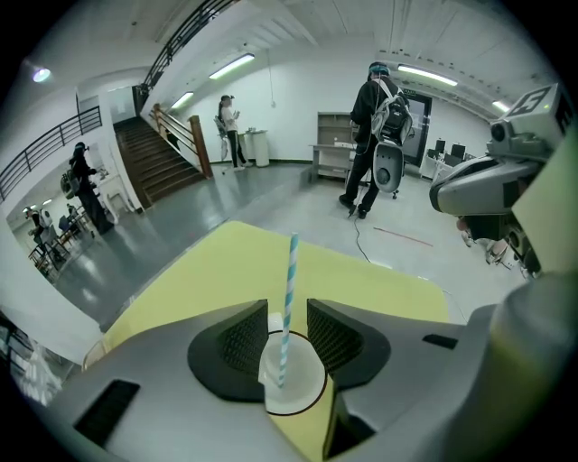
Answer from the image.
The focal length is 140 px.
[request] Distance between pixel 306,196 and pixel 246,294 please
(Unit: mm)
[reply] 2035 millimeters.
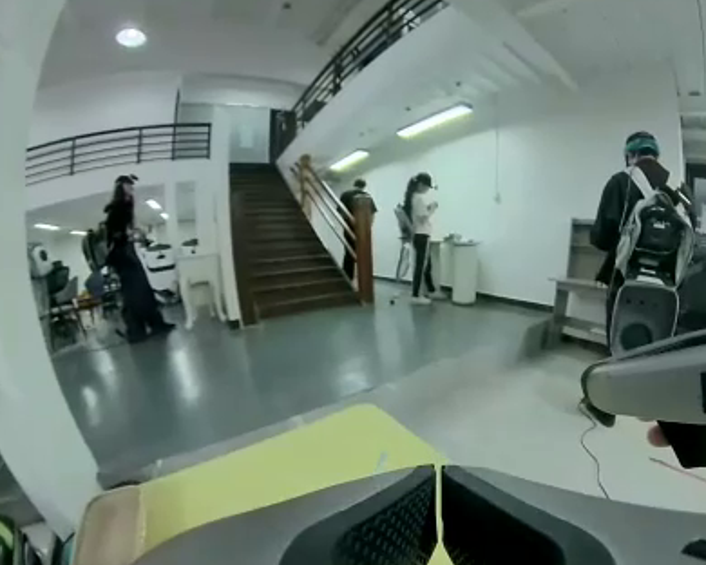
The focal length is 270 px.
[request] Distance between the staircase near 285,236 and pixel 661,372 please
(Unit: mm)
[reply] 4309 millimeters.
